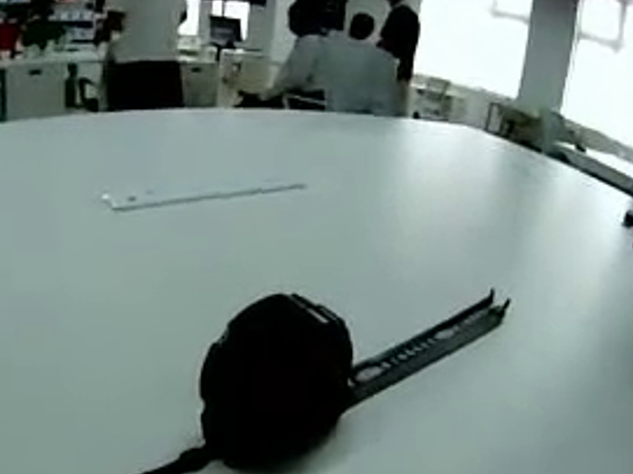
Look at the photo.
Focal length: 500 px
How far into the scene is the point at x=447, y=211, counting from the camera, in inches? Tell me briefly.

Measured from the camera, the point at x=447, y=211 is 30.3in away.

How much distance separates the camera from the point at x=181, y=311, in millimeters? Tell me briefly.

Looking through the camera, the point at x=181, y=311 is about 363mm away.

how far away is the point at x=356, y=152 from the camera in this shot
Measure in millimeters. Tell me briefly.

The estimated depth of the point at x=356, y=152 from the camera is 1036mm.

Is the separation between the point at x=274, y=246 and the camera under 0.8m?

yes

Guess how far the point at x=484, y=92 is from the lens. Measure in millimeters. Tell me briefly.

The estimated depth of the point at x=484, y=92 from the camera is 5453mm.

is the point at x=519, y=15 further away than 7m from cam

no

